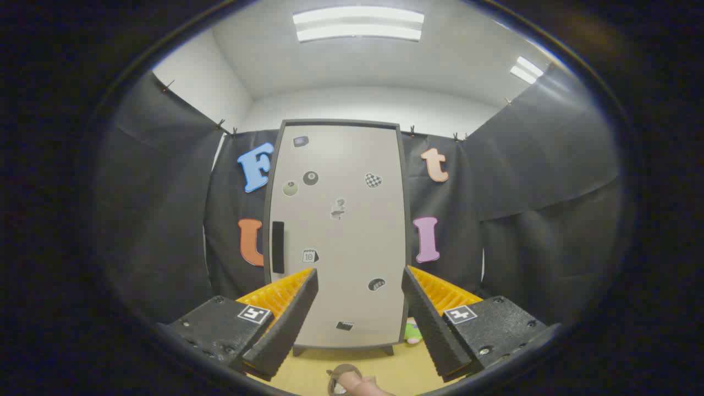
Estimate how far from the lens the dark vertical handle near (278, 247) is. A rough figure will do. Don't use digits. thirty-nine centimetres
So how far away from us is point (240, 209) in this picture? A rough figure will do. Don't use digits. one hundred eight centimetres
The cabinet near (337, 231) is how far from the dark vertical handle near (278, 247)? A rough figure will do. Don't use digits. fifteen centimetres
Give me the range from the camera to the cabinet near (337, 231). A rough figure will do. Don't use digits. forty-four centimetres
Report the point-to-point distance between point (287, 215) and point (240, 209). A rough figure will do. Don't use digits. ninety-one centimetres
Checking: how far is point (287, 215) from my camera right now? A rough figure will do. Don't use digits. forty-four centimetres
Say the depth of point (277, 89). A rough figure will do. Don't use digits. one hundred seventy-one centimetres
